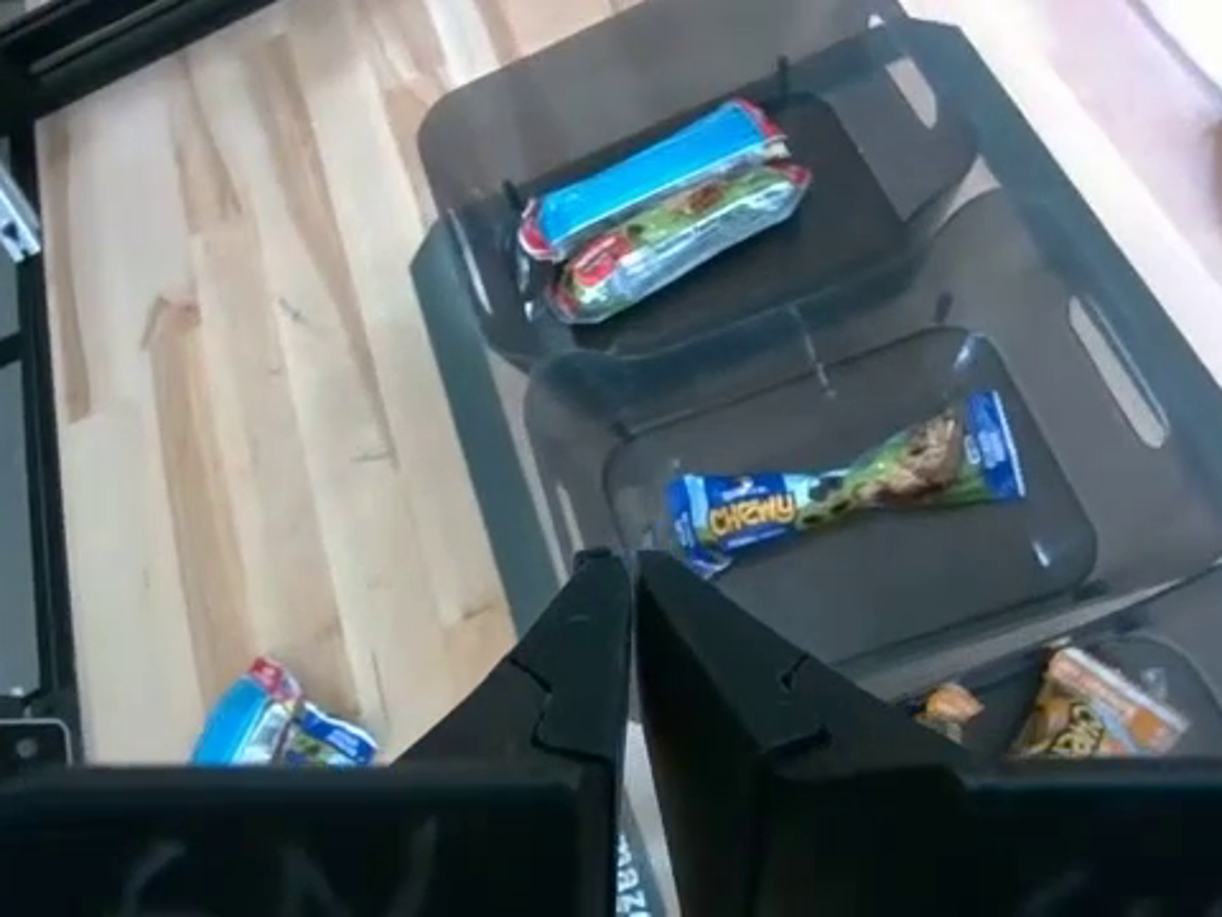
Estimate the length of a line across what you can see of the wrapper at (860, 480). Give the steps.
Real span ≈ 13.2 cm
Edges: (674, 527), (1012, 442)
Span in the image = √((1012 − 674)² + (527 − 442)²) = 349 px
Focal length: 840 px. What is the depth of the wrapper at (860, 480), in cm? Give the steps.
Depth = focal length × real span / span in the image = 840 × 13.2 / 349 = 31.8 cm
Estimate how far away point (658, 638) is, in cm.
8.8
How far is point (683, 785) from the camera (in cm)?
8.2
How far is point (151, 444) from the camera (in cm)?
43.6
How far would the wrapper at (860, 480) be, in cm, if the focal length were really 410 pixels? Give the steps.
Depth = focal length × real span / span in the image = 410 × 13.2 / 349 = 15.5 cm
